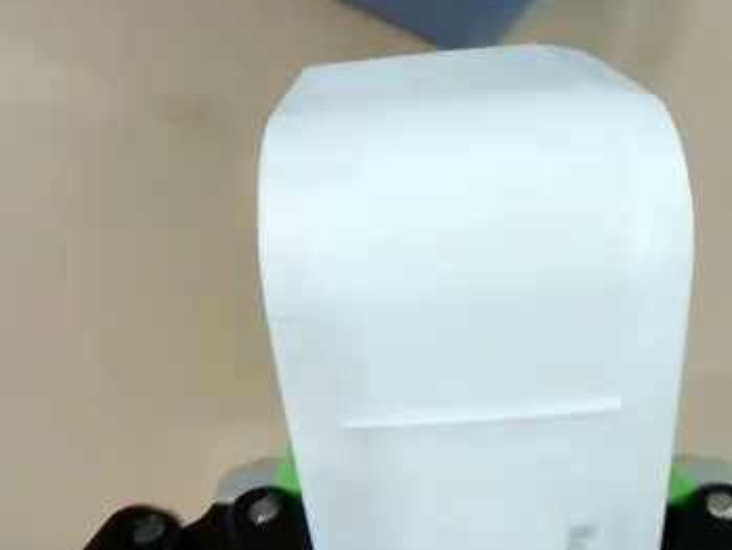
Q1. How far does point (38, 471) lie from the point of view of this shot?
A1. Roughly 0.355 m.

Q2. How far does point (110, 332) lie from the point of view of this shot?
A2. Roughly 0.359 m.

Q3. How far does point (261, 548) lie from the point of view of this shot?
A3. Roughly 0.101 m.

